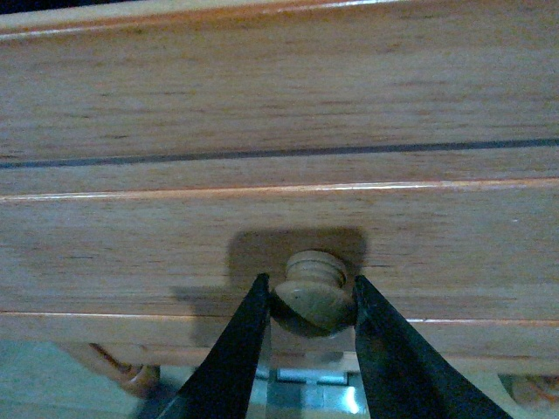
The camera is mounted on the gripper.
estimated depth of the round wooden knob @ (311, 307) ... 9.1 cm
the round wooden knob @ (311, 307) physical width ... 2.0 cm
